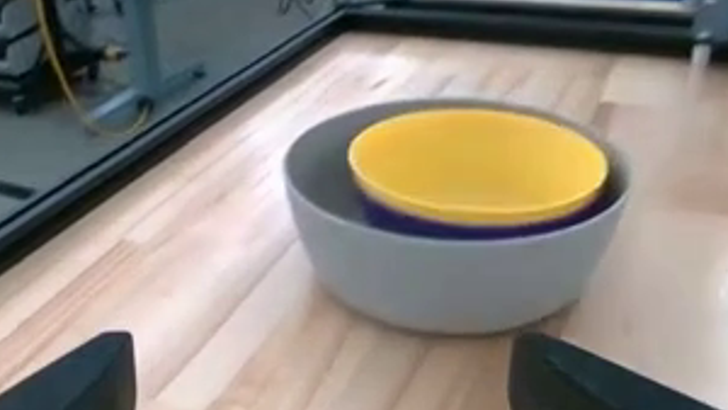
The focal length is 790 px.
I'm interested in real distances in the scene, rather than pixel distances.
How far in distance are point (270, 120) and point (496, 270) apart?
1.033 feet

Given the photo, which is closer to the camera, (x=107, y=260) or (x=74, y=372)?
(x=74, y=372)

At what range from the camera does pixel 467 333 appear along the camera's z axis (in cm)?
35.7

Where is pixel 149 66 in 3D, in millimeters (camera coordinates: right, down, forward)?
(-961, -616, 3432)

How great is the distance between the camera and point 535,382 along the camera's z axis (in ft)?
0.34

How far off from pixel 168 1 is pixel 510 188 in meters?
4.64

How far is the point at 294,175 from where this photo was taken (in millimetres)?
382

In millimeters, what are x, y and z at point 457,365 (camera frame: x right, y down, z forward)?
(39, 69, 346)

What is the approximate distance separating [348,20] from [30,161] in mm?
2417

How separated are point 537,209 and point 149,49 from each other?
3340 mm

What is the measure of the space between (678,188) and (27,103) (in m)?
3.38

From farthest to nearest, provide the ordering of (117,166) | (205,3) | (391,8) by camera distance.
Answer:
1. (205,3)
2. (391,8)
3. (117,166)

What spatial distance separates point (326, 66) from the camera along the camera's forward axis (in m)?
0.72

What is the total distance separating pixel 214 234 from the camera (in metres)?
0.44

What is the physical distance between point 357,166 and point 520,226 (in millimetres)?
77

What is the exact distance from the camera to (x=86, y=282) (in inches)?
15.61

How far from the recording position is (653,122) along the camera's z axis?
23.22 inches

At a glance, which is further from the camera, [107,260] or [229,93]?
[229,93]

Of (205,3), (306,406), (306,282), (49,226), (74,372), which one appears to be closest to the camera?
(74,372)

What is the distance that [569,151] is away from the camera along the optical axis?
0.39 meters

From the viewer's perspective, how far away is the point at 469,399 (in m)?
0.33

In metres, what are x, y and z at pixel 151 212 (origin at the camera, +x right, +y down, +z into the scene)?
(-0.130, 0.004, 0.467)

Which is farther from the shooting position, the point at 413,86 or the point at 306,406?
the point at 413,86
